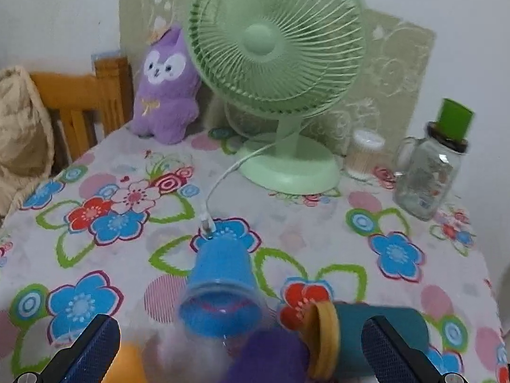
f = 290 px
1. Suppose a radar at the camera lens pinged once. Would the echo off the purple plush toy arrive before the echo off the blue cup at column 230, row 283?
no
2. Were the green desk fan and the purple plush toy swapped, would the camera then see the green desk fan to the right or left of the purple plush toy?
left
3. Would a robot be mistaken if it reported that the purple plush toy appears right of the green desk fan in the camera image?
yes
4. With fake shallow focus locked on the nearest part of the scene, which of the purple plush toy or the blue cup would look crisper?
the blue cup
